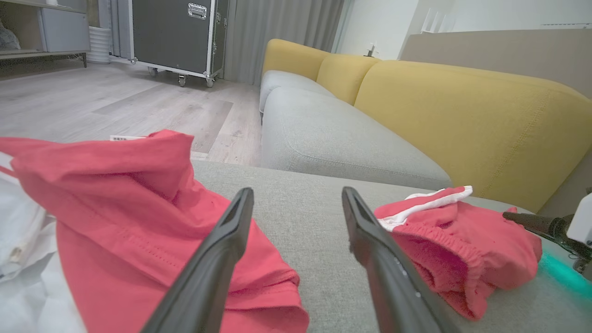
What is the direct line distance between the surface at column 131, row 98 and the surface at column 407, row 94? 181.3 centimetres
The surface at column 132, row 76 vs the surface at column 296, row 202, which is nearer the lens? The surface at column 296, row 202
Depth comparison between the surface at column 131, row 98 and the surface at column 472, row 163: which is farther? The surface at column 131, row 98
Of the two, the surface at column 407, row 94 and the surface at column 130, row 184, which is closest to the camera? The surface at column 130, row 184
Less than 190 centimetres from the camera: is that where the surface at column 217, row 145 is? Yes
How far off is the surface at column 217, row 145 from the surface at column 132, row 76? 166.6 centimetres
